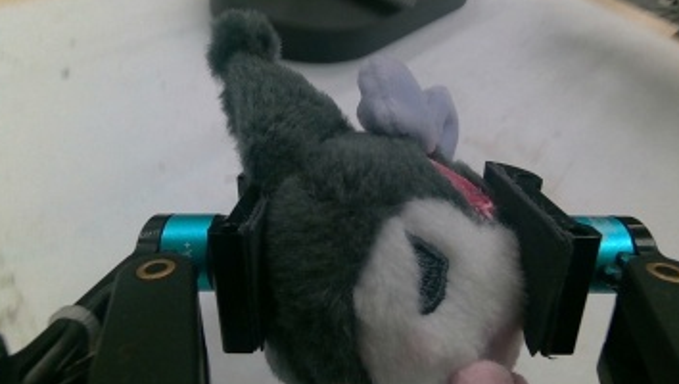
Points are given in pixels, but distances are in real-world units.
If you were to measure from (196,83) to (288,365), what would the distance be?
228 millimetres

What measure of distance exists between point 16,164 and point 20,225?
0.129 ft

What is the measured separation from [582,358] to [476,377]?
156 mm

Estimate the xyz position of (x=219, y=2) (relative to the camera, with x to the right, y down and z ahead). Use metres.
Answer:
(-0.086, -0.136, 0.296)

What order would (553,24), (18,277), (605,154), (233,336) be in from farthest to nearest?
(553,24) > (605,154) > (18,277) > (233,336)

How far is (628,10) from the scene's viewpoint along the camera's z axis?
0.513 meters

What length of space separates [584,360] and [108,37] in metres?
0.343

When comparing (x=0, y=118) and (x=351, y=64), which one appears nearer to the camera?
(x=0, y=118)

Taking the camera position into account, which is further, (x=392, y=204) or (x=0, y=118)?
(x=0, y=118)

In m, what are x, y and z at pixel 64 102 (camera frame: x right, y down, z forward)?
(-0.159, -0.052, 0.240)

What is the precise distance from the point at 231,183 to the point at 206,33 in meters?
0.148

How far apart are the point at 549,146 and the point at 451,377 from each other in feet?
0.863

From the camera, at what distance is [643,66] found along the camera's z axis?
41.5 cm

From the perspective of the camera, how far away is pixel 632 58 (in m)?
0.422

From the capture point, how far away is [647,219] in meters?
0.263

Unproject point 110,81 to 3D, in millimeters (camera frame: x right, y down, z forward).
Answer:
(-142, -68, 257)

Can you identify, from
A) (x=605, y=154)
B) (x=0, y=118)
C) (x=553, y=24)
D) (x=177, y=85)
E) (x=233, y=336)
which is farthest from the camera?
(x=553, y=24)

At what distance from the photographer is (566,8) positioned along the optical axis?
47.8 centimetres

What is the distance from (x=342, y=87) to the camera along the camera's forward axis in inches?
11.64

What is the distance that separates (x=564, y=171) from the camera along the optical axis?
0.917 feet

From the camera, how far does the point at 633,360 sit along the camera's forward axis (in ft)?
0.223

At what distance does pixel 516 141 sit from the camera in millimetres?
292

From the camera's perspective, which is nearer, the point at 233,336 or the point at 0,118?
the point at 233,336
